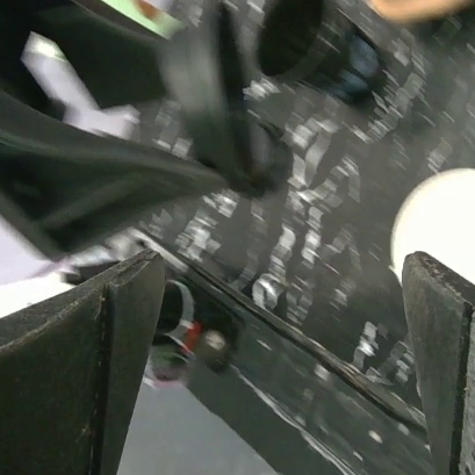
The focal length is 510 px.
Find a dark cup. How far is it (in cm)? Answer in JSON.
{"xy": [317, 52], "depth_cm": 40.6}
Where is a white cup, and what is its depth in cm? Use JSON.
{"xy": [467, 221], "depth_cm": 29.6}
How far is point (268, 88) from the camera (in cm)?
58.2
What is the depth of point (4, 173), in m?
0.187
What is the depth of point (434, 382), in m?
0.113
